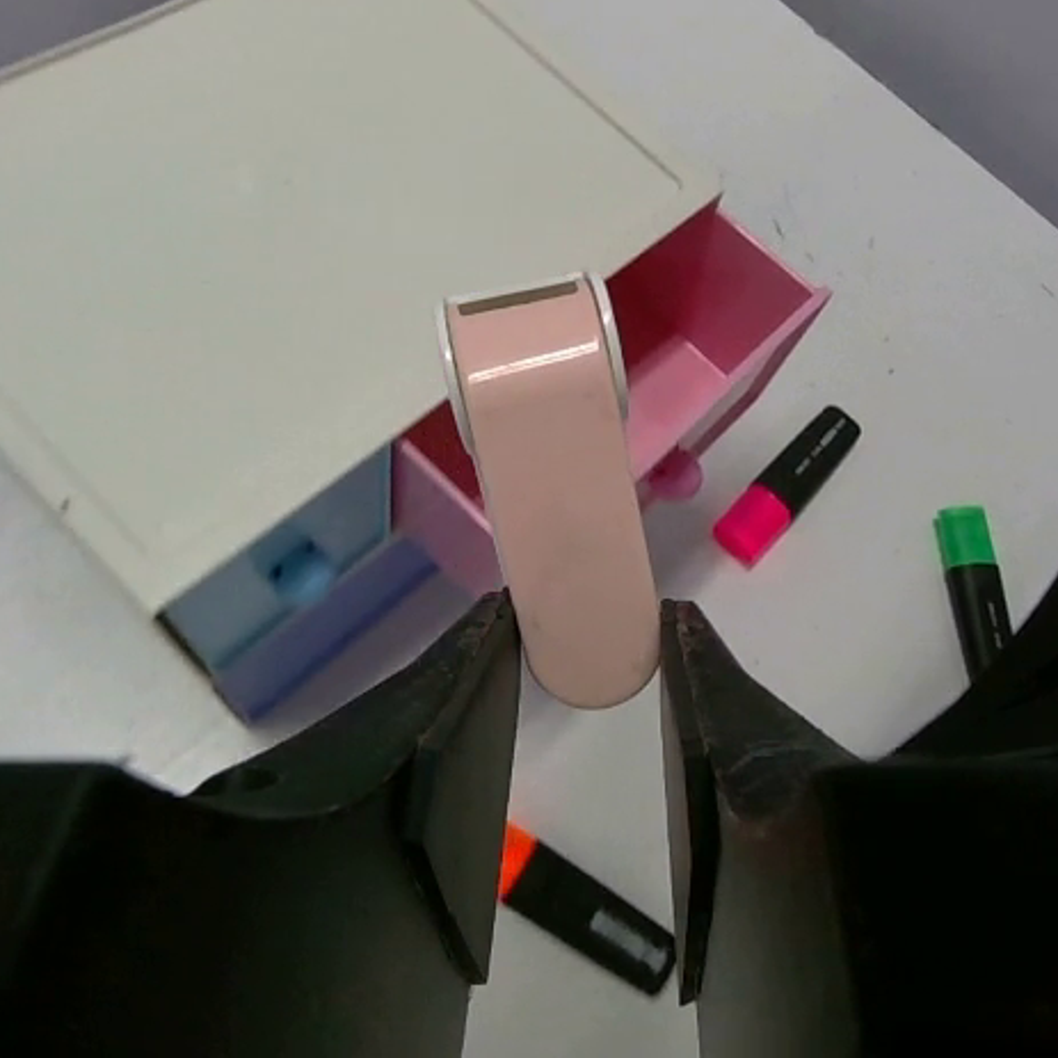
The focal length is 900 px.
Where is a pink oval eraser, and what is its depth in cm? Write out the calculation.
Pixel: (549, 474)
Opposite edges: (519, 291), (604, 707)
Apparent size = √((604 - 519)² + (707 - 291)²) = 425 px
Real size ≈ 6.8 cm
Distance from the camera = focal length · real size / apparent size = 900 · 6.8 / 425 = 14.4 cm
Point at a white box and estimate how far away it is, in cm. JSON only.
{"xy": [252, 211], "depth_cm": 27.5}
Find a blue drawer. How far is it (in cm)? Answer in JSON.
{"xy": [300, 595], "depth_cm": 28.1}
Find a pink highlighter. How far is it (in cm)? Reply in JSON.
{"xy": [787, 483], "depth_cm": 44.6}
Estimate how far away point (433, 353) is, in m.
0.268
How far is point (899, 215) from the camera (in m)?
0.563
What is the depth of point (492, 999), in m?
0.343
